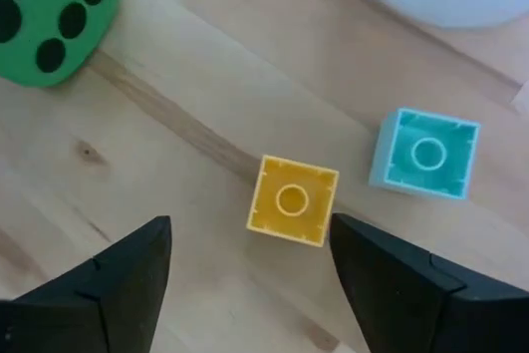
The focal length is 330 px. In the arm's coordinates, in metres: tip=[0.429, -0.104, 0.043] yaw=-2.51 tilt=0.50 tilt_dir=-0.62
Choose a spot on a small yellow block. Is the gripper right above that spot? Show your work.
Small yellow block: at (293, 199)
Spot straight below the gripper: (262, 229)
Error right in the image: about 0.012 m
Error up in the image: about 0.012 m
Image right, in the arm's axes = (cos(yaw), sin(yaw)) = (cos(-2.51), sin(-2.51)) = (-0.807, -0.590)
Image up, in the arm's axes = (-sin(yaw), cos(yaw)) = (0.590, -0.807)
Move = error right * image right + error up * image up = 0.012 * (-0.807, -0.590) + 0.012 * (0.590, -0.807) = (-0.003, -0.017) m
New position = tip + move = (0.429, -0.104) + (-0.003, -0.017) = (0.426, -0.121) m
Length of the move = sqrt((-0.003)^2 + (-0.017)^2) = 0.017 m
Lined up (within 0.02 m)? 0.017 < 0.02, so yes
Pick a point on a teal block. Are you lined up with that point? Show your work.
Teal block: at (425, 153)
Spot straight below the gripper: (262, 229)
Error right in the image: about 0.067 m
Error up in the image: about 0.031 m
Image right, in the arm's axes = (cos(yaw), sin(yaw)) = (cos(-2.51), sin(-2.51)) = (-0.807, -0.590)
Image up, in the arm's axes = (-sin(yaw), cos(yaw)) = (0.590, -0.807)
Move = error right * image right + error up * image up = 0.067 * (-0.807, -0.590) + 0.031 * (0.590, -0.807) = (-0.036, -0.065) m
New position = tip + move = (0.429, -0.104) + (-0.036, -0.065) = (0.393, -0.169) m
Length of the move = sqrt((-0.036)^2 + (-0.065)^2) = 0.074 m
Lined up (within 0.02 m)? 0.074 >= 0.02, so no
